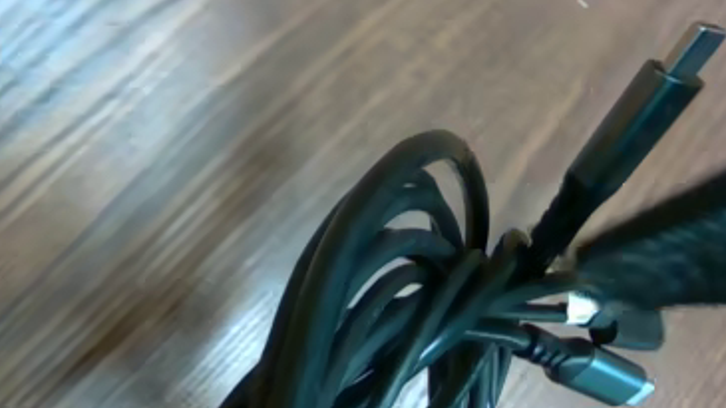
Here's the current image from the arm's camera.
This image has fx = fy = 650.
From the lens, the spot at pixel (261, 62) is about 20.0 cm away.
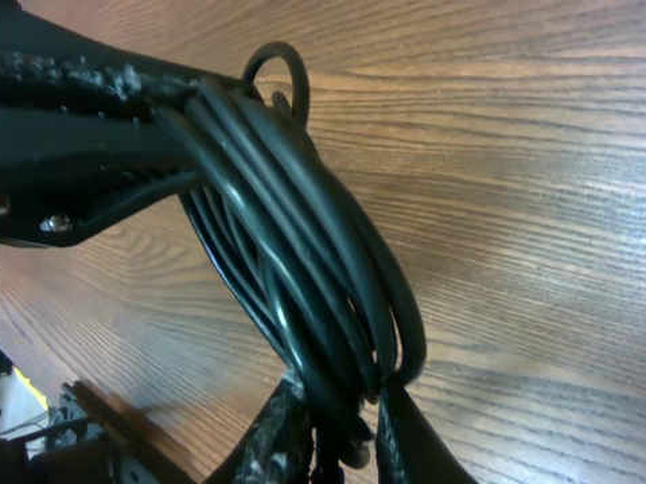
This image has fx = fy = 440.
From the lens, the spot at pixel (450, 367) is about 25.4 cm away.
